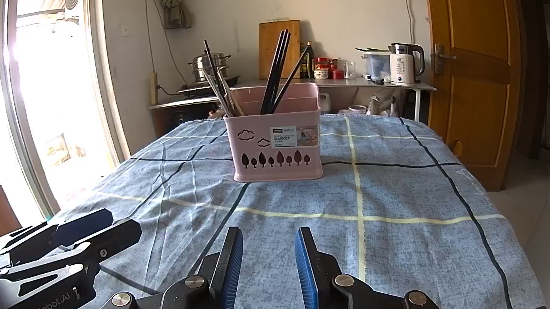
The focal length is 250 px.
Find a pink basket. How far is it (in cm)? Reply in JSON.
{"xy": [278, 146], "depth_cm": 37.2}
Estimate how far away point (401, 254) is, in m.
0.220
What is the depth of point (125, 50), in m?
1.263
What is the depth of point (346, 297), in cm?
7.0
